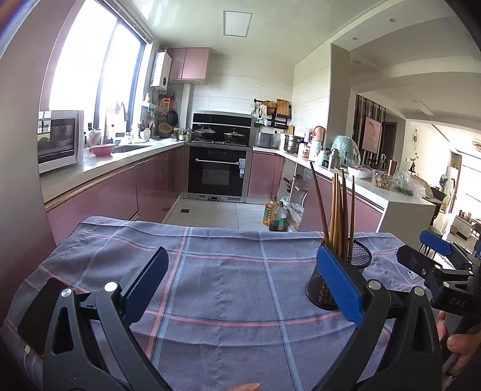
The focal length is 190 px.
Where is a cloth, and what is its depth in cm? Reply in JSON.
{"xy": [229, 316], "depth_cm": 21.5}
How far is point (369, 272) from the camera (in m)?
0.306
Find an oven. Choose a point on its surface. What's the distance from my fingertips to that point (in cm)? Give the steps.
Where the fingertips would meet: at (241, 242), depth ≈ 13.1 cm
Oven: at (219, 168), depth ≈ 240.1 cm
Forward = object depth - fingertip depth = 240.1 - 13.1 = 227.0 cm
Right of the fingertips ≈ -29.5 cm
Down from the fingertips ≈ -37.0 cm
Total distance = √(forward² + right² + down²) = √(227.0² + (-29.5)² + (-37.0)²) = 231.9 cm
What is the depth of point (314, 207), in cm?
132.7
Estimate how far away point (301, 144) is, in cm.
199.2
